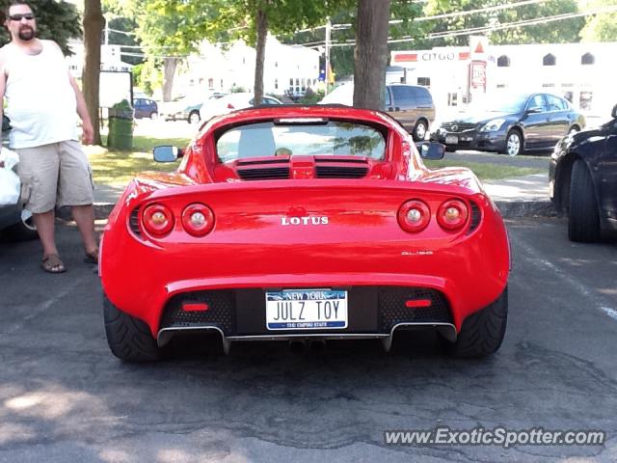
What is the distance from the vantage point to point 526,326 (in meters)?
5.03

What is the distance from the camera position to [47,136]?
6355mm

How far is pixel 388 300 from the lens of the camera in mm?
3789

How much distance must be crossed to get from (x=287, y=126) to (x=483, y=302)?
1.67 m

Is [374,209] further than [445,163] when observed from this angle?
No

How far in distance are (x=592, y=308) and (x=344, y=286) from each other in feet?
7.97

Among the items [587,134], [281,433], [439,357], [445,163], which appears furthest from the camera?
[445,163]

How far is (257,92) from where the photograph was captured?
68.4ft

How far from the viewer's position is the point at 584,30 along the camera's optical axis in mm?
77000

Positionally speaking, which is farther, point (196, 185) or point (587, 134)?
point (587, 134)

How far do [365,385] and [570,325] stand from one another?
166 centimetres

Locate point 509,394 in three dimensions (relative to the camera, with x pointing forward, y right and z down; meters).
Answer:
(3.87, 0.90, 0.73)

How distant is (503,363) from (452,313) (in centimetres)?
67

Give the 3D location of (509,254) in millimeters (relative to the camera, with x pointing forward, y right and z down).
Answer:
(3980, 929, 105)

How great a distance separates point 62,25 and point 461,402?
14.2 metres

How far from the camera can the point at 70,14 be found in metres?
16.3

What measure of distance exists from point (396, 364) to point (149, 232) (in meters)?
1.42

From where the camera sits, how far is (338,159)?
4637mm

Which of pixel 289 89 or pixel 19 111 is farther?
pixel 289 89

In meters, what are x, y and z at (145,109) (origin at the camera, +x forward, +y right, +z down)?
(50.72, -9.63, -7.18)

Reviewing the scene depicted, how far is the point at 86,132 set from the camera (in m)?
6.64

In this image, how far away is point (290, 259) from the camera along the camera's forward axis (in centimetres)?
367

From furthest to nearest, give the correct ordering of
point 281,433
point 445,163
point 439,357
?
point 445,163, point 439,357, point 281,433
